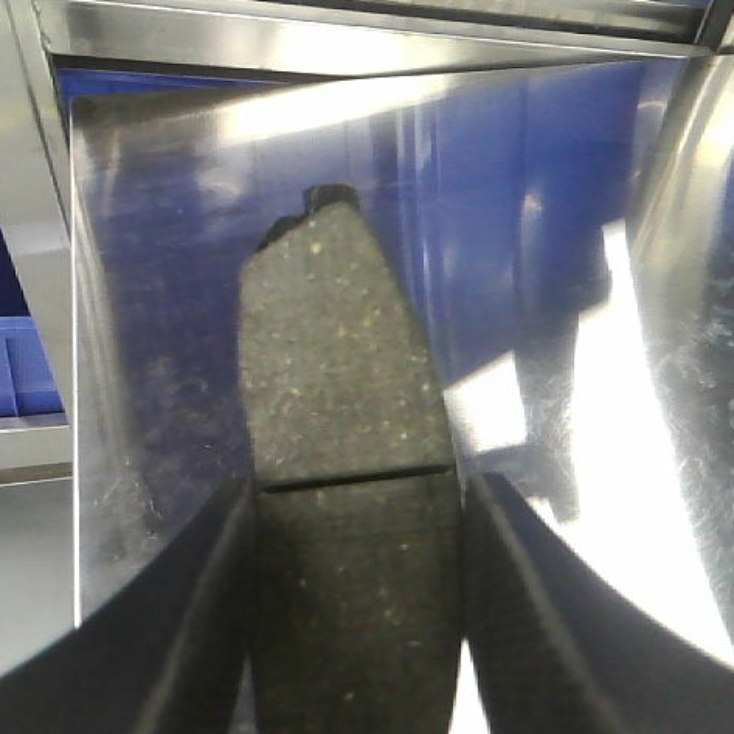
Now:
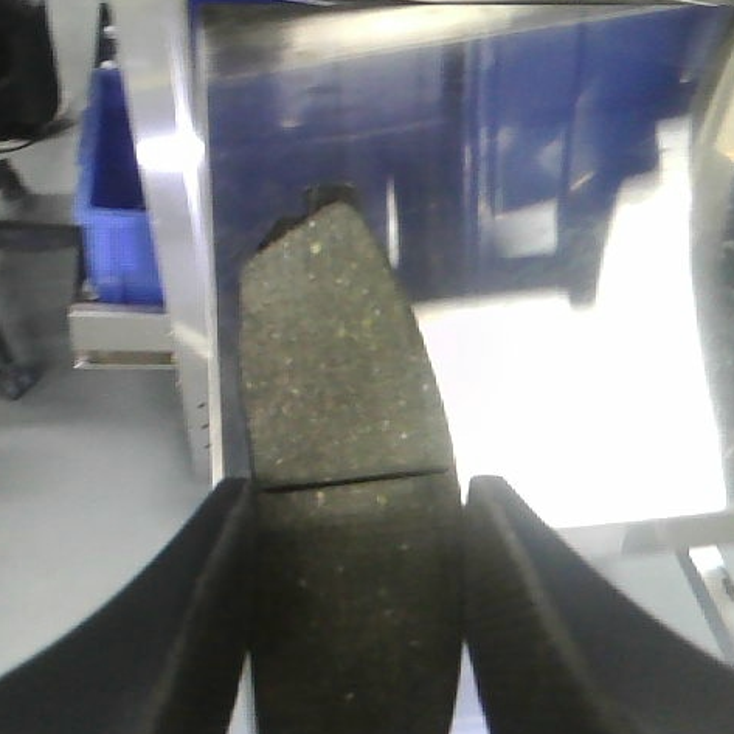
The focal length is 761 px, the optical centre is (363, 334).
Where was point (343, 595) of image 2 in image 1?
moved
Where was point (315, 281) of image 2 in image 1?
moved
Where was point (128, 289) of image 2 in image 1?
[23, 400]
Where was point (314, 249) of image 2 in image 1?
moved
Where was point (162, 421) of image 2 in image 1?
hidden
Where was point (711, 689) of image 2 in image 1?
on the gripper
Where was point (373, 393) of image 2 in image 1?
moved
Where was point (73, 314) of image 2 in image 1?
out of view
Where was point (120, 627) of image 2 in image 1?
on the gripper
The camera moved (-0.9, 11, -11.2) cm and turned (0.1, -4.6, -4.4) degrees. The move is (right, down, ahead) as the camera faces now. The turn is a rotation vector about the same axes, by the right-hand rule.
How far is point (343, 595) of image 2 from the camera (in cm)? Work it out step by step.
Match in image 1: it moved, so can't triangulate
Depth ≈ 10.9 cm
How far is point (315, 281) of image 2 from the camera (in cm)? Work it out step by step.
Match in image 1: it moved, so can't triangulate
Depth ≈ 12.8 cm
